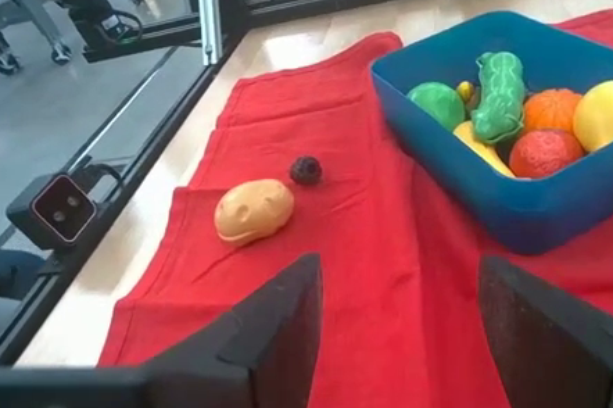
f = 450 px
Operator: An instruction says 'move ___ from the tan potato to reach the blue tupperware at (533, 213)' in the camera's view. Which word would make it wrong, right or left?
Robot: left
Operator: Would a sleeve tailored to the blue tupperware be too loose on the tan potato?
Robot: yes
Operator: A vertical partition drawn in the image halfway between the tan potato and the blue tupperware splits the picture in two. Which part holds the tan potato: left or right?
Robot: left
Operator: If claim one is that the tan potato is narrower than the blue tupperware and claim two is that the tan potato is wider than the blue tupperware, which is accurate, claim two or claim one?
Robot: claim one
